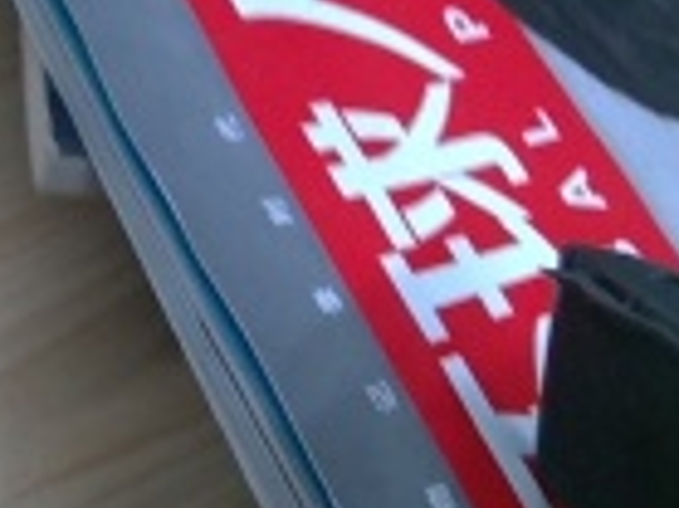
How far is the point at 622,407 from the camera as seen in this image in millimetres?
89

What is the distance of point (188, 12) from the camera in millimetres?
125

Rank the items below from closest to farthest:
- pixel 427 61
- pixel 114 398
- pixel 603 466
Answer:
1. pixel 603 466
2. pixel 427 61
3. pixel 114 398

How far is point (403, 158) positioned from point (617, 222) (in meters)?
0.030

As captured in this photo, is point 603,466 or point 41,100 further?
point 41,100

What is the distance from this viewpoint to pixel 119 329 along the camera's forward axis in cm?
16.9

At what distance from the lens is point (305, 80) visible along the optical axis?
0.128 meters

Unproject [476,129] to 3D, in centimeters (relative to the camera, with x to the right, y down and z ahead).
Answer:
(1.6, -1.6, 13.8)

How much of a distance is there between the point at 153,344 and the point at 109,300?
0.010 meters

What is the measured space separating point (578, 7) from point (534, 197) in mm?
38

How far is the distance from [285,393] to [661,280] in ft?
0.116

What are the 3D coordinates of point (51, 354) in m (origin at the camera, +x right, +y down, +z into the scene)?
(-0.046, 0.016, 0.162)

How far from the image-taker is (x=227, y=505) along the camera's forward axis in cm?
16.3

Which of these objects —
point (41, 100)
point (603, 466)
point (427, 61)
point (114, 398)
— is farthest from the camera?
point (114, 398)

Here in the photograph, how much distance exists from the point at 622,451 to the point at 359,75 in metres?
0.062

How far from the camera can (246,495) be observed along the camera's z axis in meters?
0.166

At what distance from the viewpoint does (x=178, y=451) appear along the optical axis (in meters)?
0.164

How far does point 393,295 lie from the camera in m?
0.119

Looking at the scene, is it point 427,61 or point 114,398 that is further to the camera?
point 114,398

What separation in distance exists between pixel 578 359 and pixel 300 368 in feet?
0.090

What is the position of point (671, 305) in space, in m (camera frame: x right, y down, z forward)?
(0.025, 0.004, 0.090)

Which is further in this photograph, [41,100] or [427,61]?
[427,61]

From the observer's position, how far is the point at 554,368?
0.098 metres
